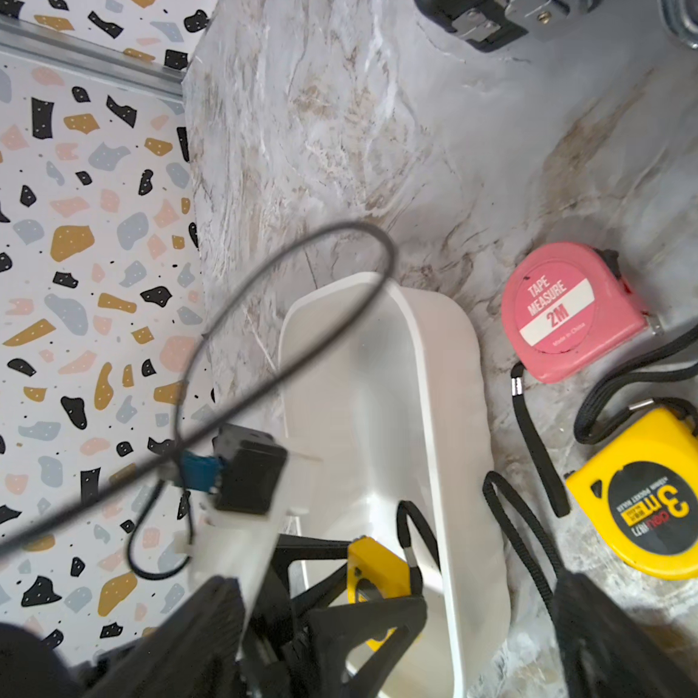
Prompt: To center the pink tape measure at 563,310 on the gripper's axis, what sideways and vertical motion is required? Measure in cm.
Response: right by 7.7 cm and up by 2.1 cm

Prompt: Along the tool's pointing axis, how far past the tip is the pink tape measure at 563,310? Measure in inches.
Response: 4.8 in

